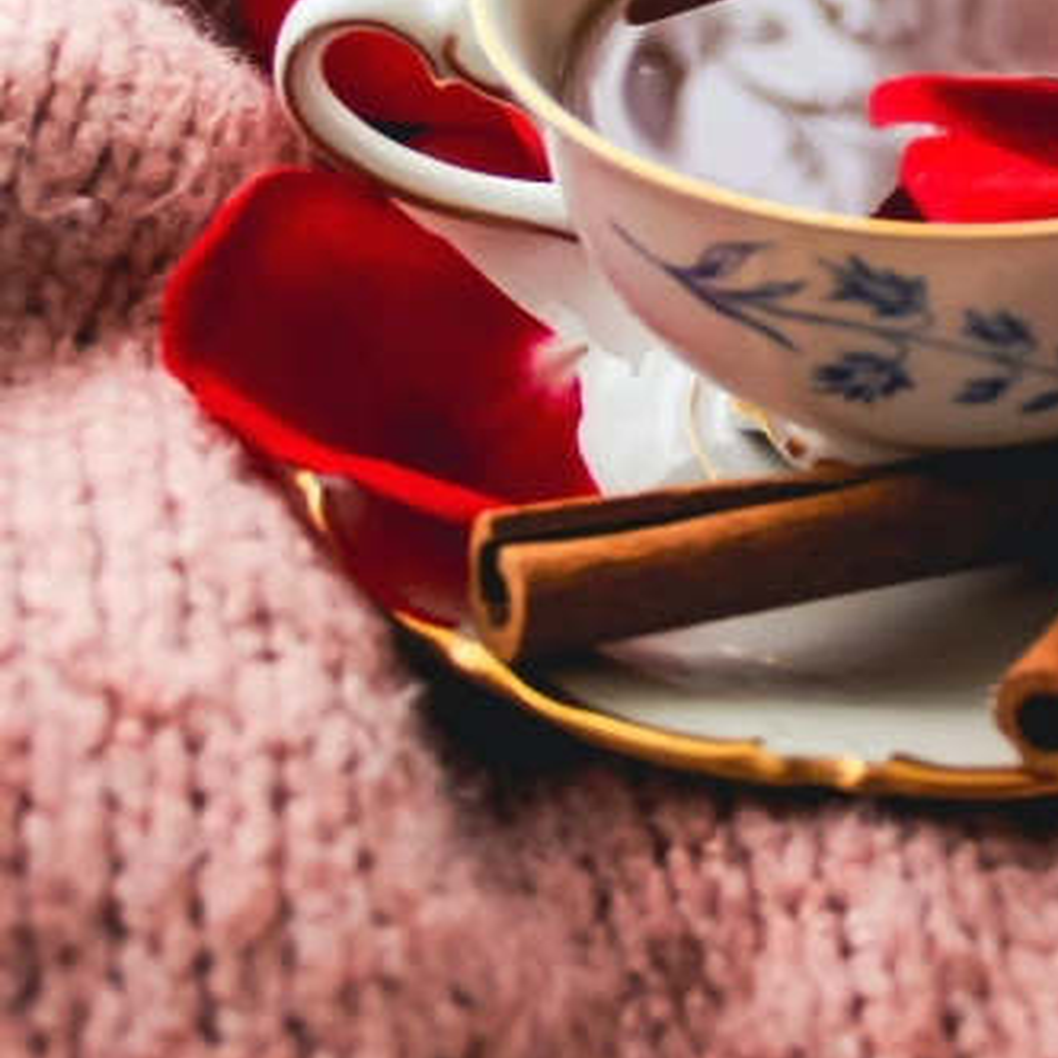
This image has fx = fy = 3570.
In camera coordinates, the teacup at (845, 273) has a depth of 344 mm.
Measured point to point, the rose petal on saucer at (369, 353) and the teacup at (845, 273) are 66 mm apart.
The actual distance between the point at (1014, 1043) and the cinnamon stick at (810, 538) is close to 56 mm.
